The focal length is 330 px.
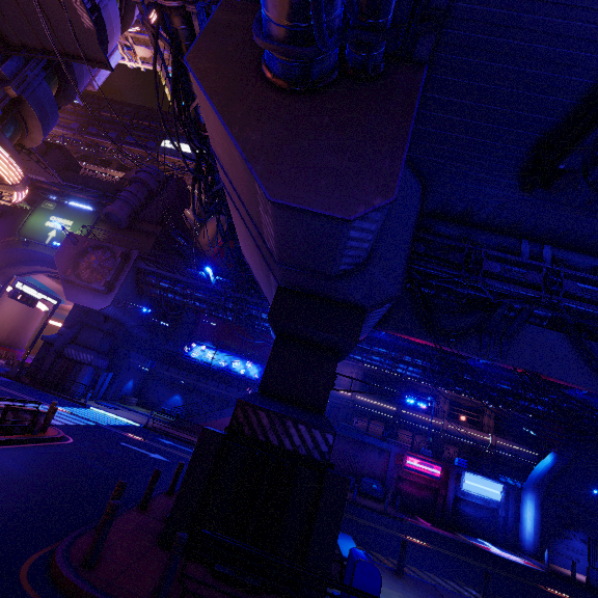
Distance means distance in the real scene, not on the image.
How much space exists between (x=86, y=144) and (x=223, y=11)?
221ft

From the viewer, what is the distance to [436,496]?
30.6m

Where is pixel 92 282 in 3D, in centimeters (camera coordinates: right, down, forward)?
(-1758, -139, 2757)

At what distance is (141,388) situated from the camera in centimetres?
3851

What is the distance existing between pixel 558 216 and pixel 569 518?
96.0 ft

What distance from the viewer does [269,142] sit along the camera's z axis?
721 centimetres

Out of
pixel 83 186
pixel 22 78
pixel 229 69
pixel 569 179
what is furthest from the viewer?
pixel 83 186

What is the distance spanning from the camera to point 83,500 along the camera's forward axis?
9170 mm

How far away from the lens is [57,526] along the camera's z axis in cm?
740

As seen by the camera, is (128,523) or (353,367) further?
(353,367)

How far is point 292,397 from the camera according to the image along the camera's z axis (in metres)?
10.1

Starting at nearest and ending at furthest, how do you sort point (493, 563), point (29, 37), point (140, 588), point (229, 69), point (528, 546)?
point (140, 588)
point (229, 69)
point (29, 37)
point (493, 563)
point (528, 546)

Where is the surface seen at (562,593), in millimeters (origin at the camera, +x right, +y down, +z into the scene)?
(14205, 15923, 18891)

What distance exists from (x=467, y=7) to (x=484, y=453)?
133 ft

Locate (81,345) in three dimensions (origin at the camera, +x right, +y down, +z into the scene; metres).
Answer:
(-19.88, 4.19, 29.62)

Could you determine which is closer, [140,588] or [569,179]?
[140,588]

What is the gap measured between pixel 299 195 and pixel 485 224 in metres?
9.79

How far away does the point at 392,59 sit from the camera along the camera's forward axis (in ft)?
26.9

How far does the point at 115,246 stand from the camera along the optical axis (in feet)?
94.8

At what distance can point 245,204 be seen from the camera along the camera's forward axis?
32.2ft

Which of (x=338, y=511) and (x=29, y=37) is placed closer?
(x=338, y=511)

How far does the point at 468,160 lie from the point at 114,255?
28.2 m

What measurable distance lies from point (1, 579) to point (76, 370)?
27.1 metres
